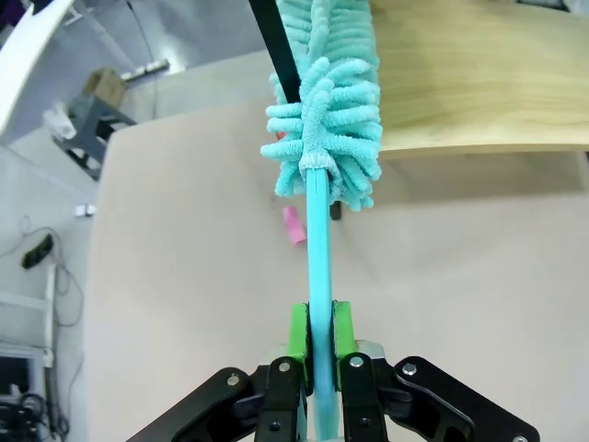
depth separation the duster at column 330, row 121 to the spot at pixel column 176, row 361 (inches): 9.8
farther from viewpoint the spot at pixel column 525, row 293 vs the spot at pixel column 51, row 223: spot at pixel column 51, row 223
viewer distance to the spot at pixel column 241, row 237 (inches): 16.7
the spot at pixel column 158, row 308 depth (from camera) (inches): 16.5
